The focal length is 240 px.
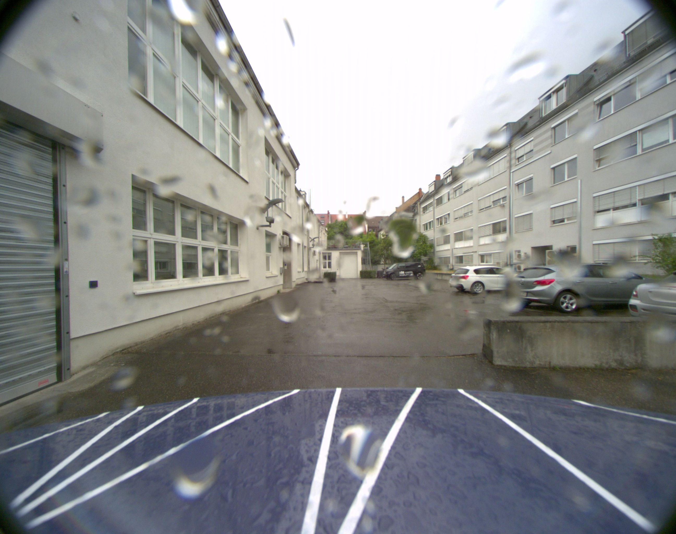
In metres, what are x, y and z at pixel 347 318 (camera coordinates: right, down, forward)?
(0.24, 1.50, 7.33)

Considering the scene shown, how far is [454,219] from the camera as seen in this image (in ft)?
106

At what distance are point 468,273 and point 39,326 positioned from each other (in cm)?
1418

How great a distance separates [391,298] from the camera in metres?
11.7

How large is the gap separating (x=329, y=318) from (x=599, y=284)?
26.8 feet

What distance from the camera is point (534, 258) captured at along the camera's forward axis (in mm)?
20015

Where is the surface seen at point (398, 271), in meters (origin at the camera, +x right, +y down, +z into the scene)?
(6.45, 0.19, 25.99)

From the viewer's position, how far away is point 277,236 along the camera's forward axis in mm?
12412

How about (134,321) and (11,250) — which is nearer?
(11,250)

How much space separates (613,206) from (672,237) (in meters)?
3.35

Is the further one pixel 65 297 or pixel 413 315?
pixel 413 315

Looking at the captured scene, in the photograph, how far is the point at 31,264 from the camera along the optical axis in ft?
9.52

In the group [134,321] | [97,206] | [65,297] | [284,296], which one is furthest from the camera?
[284,296]

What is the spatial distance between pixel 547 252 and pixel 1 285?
979 inches

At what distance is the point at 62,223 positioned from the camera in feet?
10.6

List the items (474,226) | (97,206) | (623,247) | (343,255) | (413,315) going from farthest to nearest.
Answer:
(343,255), (474,226), (623,247), (413,315), (97,206)

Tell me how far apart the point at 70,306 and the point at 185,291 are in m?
2.52

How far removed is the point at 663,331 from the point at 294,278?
576 inches

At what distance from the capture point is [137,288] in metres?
4.64

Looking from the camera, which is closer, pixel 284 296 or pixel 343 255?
pixel 284 296

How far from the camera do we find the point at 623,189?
13852mm

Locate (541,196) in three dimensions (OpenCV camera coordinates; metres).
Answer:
(16.27, -5.84, 19.07)

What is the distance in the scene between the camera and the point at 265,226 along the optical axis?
10.7m
